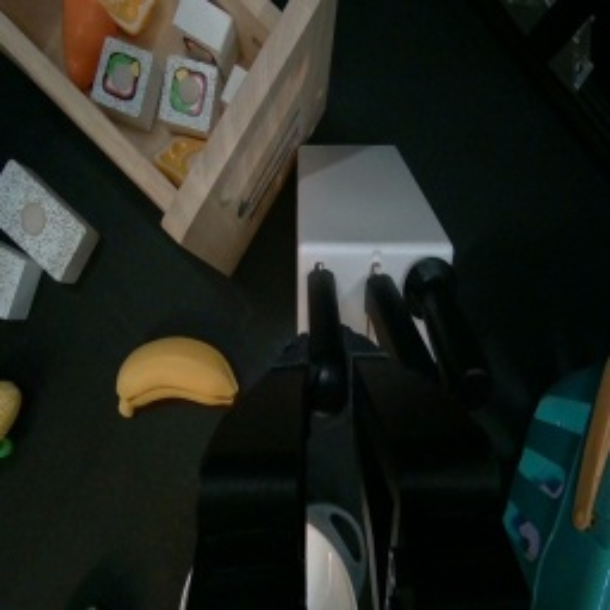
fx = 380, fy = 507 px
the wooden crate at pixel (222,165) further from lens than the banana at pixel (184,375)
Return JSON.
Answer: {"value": false}
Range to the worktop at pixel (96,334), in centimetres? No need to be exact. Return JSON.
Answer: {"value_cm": 29}
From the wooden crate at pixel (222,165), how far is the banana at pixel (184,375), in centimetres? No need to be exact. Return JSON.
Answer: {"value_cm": 14}
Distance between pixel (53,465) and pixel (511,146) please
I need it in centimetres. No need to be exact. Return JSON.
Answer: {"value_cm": 40}
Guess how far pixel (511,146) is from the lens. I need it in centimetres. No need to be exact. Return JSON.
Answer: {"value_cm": 29}
